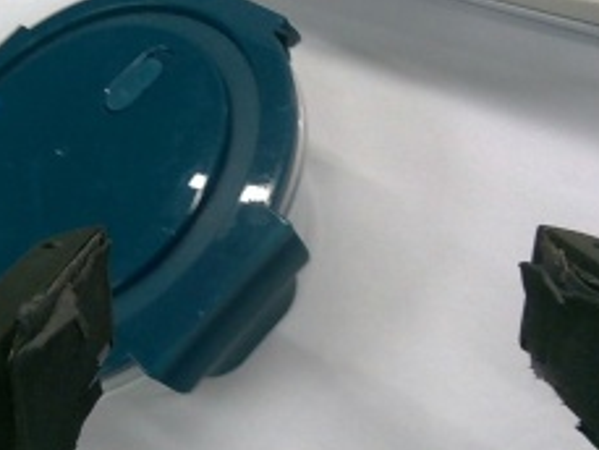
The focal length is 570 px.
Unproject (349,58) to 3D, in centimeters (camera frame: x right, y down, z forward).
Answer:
(2.1, -7.3, 25.3)

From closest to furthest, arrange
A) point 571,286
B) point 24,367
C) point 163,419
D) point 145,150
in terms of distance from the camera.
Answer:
point 24,367 < point 571,286 < point 145,150 < point 163,419

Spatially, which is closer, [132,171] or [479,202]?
[132,171]

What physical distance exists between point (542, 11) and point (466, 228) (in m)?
0.10

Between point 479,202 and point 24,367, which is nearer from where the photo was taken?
point 24,367

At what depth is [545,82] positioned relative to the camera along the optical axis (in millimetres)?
220

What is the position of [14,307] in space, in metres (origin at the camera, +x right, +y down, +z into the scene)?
(-0.036, 0.010, 0.070)

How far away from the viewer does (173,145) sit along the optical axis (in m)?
0.16

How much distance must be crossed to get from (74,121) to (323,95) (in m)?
0.11

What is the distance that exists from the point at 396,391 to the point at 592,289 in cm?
10.9

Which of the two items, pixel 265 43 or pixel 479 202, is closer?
pixel 265 43

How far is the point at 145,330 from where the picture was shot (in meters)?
0.14

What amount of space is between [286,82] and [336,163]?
0.07m

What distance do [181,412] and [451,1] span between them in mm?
202

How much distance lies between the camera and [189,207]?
0.485ft

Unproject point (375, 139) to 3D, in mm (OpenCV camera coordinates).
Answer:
(30, -34, 229)

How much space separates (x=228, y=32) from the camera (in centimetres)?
17.8

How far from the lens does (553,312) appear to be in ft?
0.30

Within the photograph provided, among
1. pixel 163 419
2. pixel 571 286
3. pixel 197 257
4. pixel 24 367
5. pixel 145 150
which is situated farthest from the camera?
pixel 163 419

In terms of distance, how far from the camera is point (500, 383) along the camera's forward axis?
6.90 inches

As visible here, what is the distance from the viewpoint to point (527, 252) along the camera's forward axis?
7.56 inches

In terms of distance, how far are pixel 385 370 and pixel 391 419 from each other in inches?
0.61

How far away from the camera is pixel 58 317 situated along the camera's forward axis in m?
0.08
